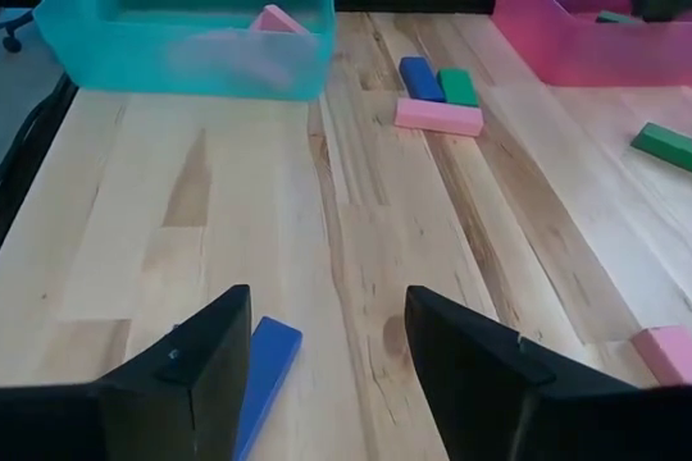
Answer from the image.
1. Sideways move to line up with the pink block at (x=432, y=115), please. Report lengths in cm. Roughly is fine.
right by 10
2. Camera view: the green block at (x=659, y=141) left or right of the gripper?
right
3. Based on the wrist camera, what up or down move of the end effector aligns it with the pink block at (x=432, y=115) in cm? Roughly is fine.
up by 2
4. What is the depth value of the green block at (x=659, y=141) in cm? Roughly is fine. Leave out the unit.
35
